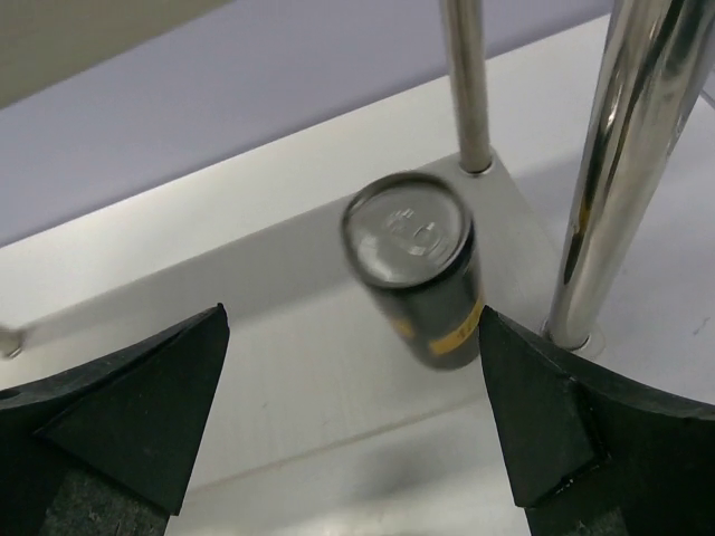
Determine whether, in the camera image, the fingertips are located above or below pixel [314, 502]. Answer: above
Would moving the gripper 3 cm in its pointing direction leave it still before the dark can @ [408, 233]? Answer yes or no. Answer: yes
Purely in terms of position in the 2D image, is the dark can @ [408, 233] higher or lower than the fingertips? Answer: higher
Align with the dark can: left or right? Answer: right
